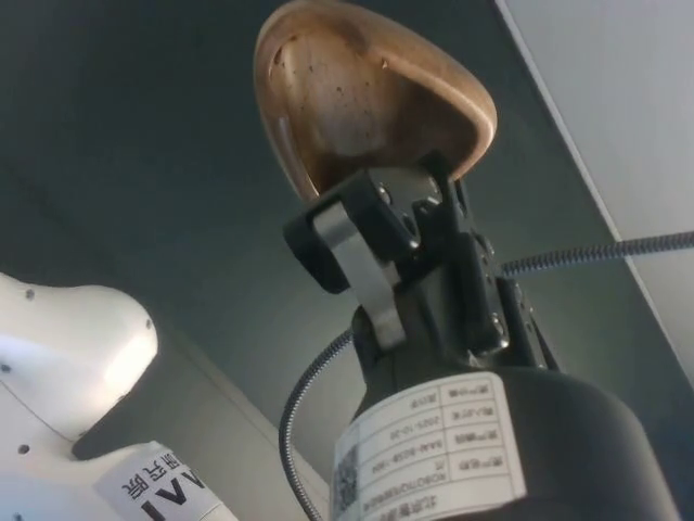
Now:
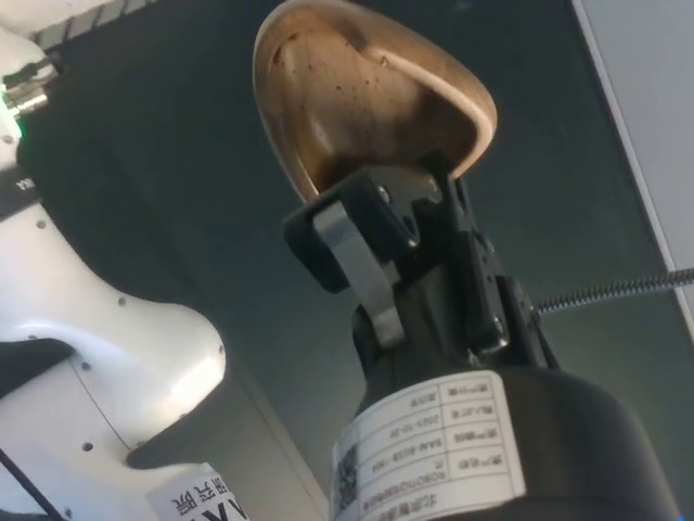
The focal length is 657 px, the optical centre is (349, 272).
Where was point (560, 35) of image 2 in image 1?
out of view
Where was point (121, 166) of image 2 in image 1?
[2, 147]
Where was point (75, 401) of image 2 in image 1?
[1, 406]
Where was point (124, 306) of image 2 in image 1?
[33, 298]
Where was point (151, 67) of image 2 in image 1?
[12, 34]
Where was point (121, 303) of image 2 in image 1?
[30, 295]
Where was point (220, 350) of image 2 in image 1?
[148, 324]
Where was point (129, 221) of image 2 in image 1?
[23, 205]
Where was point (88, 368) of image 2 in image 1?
[8, 370]
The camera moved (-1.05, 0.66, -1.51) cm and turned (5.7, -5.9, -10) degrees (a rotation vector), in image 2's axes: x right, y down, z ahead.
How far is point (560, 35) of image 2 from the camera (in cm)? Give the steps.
In image 1: out of view, so can't triangulate
Estimated depth ≈ 125.5 cm
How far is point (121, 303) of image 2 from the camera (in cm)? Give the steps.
In image 1: (30, 295)
Lens distortion: small
Without the rotation = (30, 295) rotated by (-5.7, 5.9, 10) degrees = (104, 310)
Parallax in x = 104 - 121 = -17 px
Pixels from centre = 104 - 349 = -245 px
Depth = (focal length × move right - pixels from centre × move ahead) / parallax = (657 × (-1.05) - (-245) × (-1.51)) / (-17) = (-689.85 - 369.95) / (-17) = -1059.8 / (-17) = 62.3 cm
